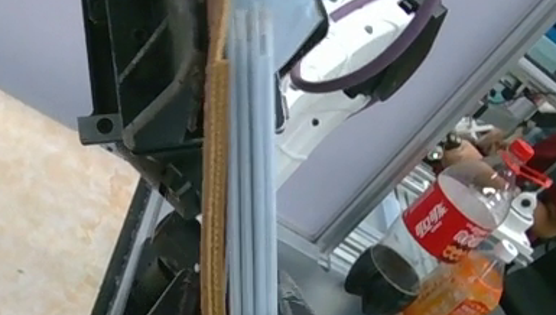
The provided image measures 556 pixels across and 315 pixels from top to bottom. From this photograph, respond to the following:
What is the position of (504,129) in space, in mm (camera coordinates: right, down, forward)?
(390, -47, 1116)

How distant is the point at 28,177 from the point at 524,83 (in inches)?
30.89

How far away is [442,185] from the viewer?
34.23 inches

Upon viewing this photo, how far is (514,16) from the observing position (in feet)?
2.784

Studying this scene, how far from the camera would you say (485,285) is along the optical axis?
3.013 ft

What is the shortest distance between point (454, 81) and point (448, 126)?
0.208ft

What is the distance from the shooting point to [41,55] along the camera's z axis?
0.872m

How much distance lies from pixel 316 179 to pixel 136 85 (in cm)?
75.5

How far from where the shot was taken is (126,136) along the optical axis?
0.685 feet

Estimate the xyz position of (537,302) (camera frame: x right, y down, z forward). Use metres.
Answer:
(1.006, 0.568, 2.464)

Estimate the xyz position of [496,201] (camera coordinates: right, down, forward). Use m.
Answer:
(0.293, 0.061, 0.865)

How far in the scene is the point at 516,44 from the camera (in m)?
0.853

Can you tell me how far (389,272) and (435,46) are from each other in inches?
12.88

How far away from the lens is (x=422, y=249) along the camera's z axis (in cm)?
88.7

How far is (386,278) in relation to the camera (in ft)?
3.005

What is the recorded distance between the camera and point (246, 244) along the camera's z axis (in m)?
0.122

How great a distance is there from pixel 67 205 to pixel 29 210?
53 mm
